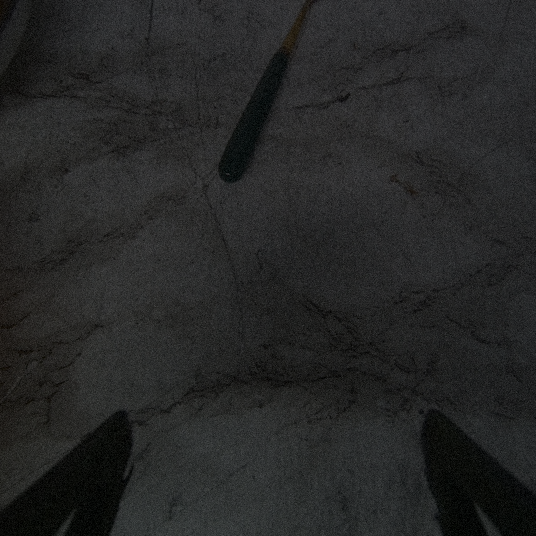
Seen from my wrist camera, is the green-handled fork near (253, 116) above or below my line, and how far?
Up: 79 mm.
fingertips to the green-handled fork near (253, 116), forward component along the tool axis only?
131 mm.
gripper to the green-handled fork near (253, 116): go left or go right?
Left.
